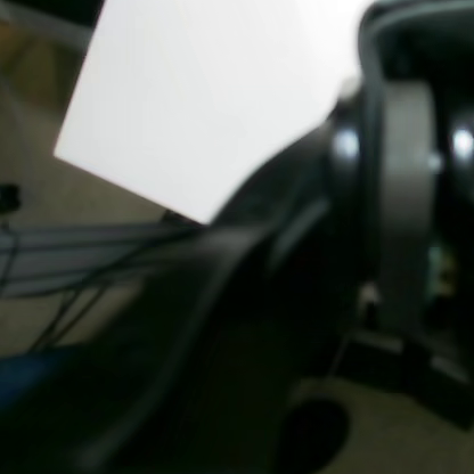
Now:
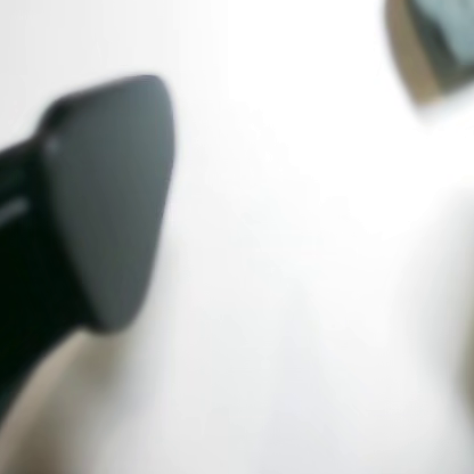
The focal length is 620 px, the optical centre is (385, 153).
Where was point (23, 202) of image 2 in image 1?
on the gripper
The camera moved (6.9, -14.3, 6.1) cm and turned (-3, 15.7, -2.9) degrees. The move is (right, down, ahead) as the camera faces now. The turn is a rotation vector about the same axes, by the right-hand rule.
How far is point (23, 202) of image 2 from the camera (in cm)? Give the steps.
In image 1: it moves with the camera, so can't triangulate
Depth by eye ≈ 6.9 cm
